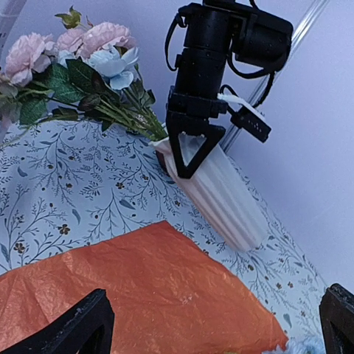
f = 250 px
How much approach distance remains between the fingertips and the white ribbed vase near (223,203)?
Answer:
9.3 in
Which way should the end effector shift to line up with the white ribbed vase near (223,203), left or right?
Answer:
right
